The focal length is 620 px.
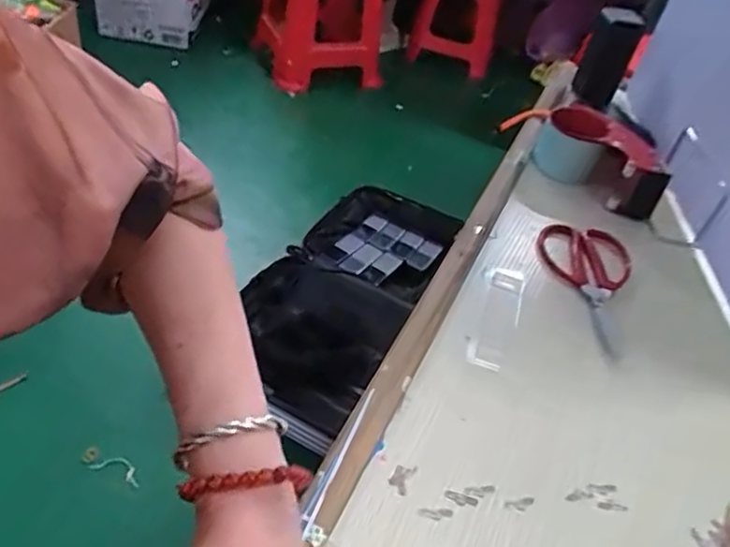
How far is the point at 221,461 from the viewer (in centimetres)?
30.8

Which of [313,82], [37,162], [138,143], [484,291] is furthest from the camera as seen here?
[313,82]

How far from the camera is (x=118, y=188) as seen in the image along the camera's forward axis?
11.36 inches

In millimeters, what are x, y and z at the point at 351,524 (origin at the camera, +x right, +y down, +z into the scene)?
(-9, 166, 410)

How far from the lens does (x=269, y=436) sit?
327 mm

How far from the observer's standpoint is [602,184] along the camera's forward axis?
74.5 centimetres

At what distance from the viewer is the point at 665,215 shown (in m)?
0.746

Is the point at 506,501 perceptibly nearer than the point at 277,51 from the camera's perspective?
Yes

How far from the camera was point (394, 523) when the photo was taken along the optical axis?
0.419 metres

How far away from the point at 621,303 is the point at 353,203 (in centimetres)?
103.3

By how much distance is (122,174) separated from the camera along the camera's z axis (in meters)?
0.290

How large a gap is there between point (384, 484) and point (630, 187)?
0.466 m

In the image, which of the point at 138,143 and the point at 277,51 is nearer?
the point at 138,143

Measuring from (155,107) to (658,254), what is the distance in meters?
0.605

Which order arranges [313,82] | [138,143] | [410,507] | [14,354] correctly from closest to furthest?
[138,143]
[410,507]
[14,354]
[313,82]

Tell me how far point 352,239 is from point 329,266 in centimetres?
15.7

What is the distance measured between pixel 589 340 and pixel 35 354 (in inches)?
41.15

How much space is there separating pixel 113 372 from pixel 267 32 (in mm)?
1682

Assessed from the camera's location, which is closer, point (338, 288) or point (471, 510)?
point (471, 510)

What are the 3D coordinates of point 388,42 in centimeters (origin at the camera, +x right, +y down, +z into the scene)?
(10.3, -99.2, 266.3)

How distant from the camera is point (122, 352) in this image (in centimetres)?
119.9

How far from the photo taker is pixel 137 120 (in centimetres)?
32.1

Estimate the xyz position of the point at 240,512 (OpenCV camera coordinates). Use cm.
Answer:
(-6.0, 11.6, 30.0)
